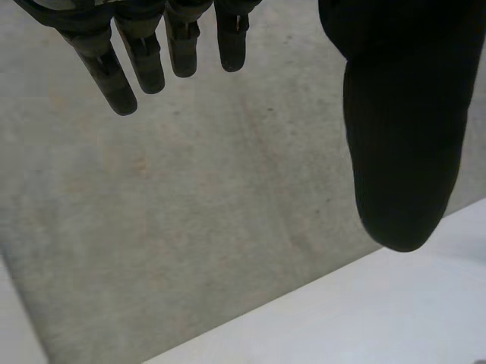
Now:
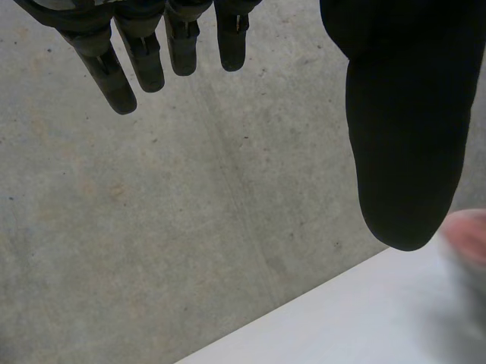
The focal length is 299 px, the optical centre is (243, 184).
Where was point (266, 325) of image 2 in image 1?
[290, 303]
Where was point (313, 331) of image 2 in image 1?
[339, 309]
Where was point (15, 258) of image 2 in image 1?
[44, 229]
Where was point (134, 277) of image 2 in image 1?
[156, 251]
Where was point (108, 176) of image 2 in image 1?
[130, 149]
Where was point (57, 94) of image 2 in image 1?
[79, 66]
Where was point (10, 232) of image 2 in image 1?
[38, 204]
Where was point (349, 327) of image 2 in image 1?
[379, 307]
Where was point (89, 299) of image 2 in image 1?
[114, 271]
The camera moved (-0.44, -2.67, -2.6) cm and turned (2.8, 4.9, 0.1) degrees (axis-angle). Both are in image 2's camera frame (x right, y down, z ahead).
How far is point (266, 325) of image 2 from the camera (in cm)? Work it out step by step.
Match in image 1: (290, 303)
Lens distortion: small
Corrected for the turn = (290, 303) rotated by (-2.8, -4.9, -0.1) degrees = (265, 319)
Shift in y = 319 − 325 = -6 px, too small to triangulate
Depth ≈ 68.1 cm
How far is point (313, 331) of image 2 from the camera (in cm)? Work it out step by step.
Match in image 1: (339, 309)
Lens distortion: small
Corrected for the turn = (339, 309) rotated by (-2.8, -4.9, -0.1) degrees = (313, 323)
Shift in y = 323 − 331 = -8 px, too small to triangulate
Depth ≈ 60.1 cm
